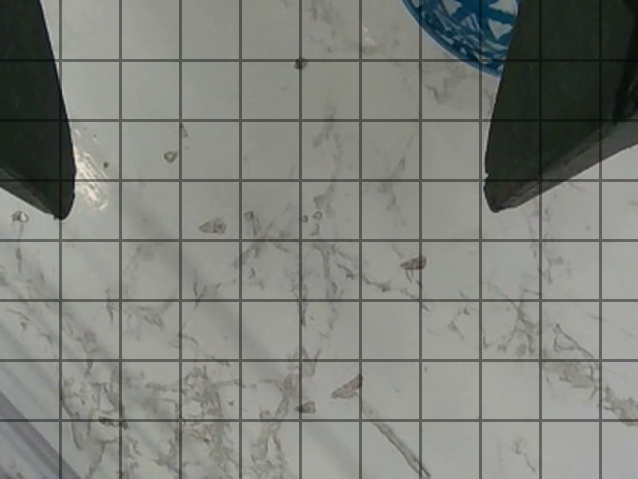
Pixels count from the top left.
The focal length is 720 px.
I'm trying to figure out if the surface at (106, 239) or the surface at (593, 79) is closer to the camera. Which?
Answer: Weighing the surface at (106, 239) against the surface at (593, 79) for camera distance, the nearer is the surface at (593, 79).
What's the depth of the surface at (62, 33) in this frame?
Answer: Seen from the camera, the surface at (62, 33) lies at a depth of 11.1 inches.
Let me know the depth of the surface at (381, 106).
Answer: Seen from the camera, the surface at (381, 106) lies at a depth of 11.4 inches.
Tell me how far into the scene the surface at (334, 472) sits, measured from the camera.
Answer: The distance between the lens and the surface at (334, 472) is 12.6 inches.
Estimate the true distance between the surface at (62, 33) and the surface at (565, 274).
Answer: The actual distance between the surface at (62, 33) and the surface at (565, 274) is close to 8.9 inches.
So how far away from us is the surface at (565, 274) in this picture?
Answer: Along the camera's viewing axis, the surface at (565, 274) is 12.0 inches out.
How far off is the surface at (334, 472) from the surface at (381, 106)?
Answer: Measured in 3D, the distance from the surface at (381, 106) to the surface at (334, 472) is 6.4 inches.
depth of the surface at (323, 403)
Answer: The distance from the camera to the surface at (323, 403) is 12.3 inches.
